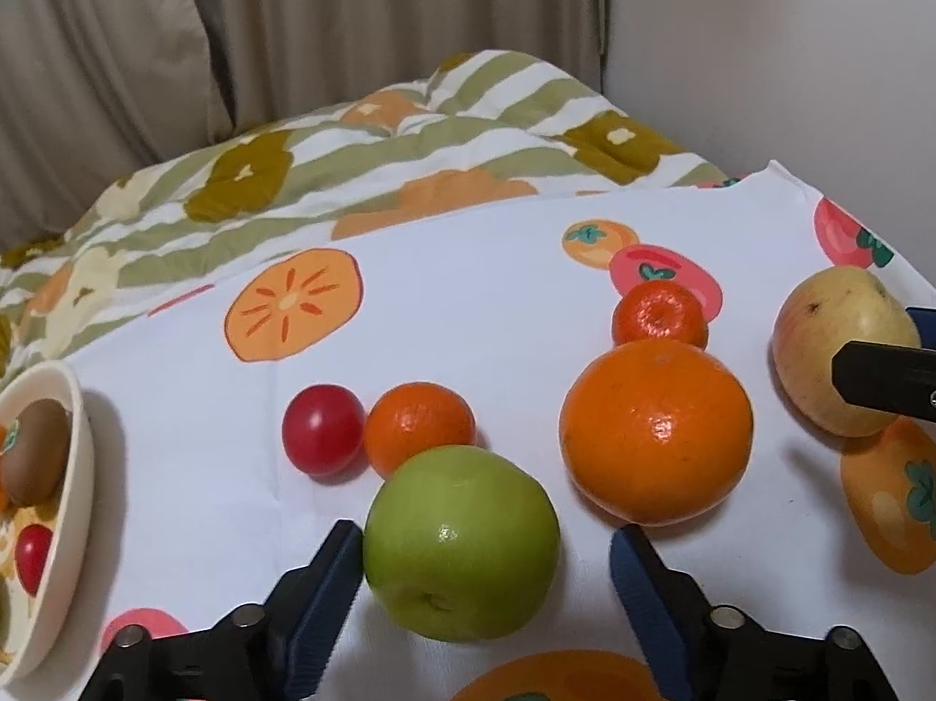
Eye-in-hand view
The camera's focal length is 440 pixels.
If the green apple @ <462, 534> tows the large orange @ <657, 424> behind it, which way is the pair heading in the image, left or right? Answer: left
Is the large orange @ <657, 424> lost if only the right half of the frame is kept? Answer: no
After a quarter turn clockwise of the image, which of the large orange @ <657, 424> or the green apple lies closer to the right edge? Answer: the large orange
